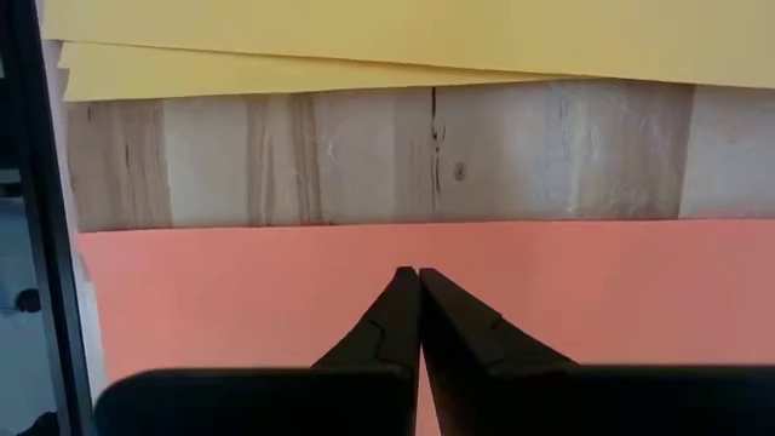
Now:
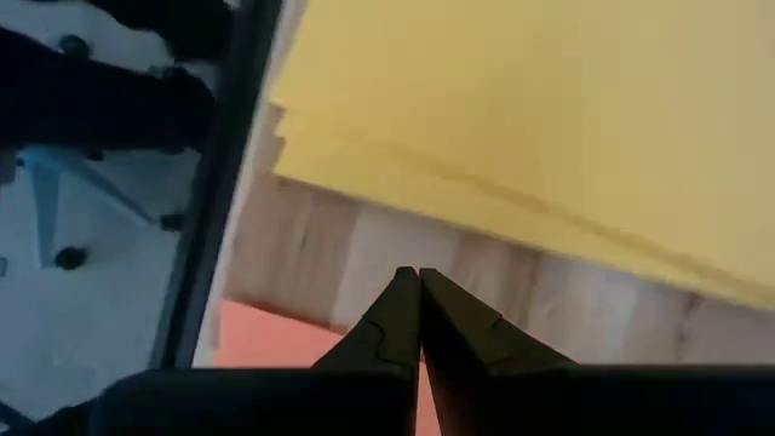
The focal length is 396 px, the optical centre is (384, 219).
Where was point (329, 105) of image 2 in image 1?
[99, 23]
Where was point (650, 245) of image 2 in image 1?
[391, 53]
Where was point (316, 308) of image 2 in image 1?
[158, 213]
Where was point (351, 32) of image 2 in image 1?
out of view
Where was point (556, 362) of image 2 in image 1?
on the gripper
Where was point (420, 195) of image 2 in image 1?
[202, 78]
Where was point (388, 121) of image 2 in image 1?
[153, 20]
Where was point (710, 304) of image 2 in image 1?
[451, 88]
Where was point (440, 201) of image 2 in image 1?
[219, 78]
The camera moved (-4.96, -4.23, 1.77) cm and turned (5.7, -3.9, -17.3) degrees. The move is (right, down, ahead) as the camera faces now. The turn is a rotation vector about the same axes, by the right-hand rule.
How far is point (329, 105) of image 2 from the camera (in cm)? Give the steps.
In image 1: (99, 23)
Lens distortion: small
With the camera's turn undone = (99, 23) rotated by (-5.7, 3.9, 17.3) degrees = (209, 12)
Shift in x = 209 - 329 = -120 px
Pixels from centre = 209 - 384 = -175 px
Depth = (focal length * move right - pixels from centre * move ahead) / shift = (396 * (-4.96) - (-175) * 1.77) / (-120) = (-1964.16 - (-309.75)) / (-120) = -1654.41 / (-120) = 13.8 cm
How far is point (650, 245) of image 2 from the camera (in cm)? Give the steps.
In image 1: (391, 53)
Lens distortion: small
With the camera's turn undone = (391, 53) rotated by (-5.7, 3.9, 17.3) degrees = (459, 109)
Shift in x = 459 - 650 = -191 px
Pixels from centre = 459 - 384 = 75 px
Depth = (focal length * move right - pixels from centre * move ahead) / shift = (396 * (-4.96) - 75 * 1.77) / (-191) = (-1964.16 - 132.75) / (-191) = -2096.91 / (-191) = 11.0 cm
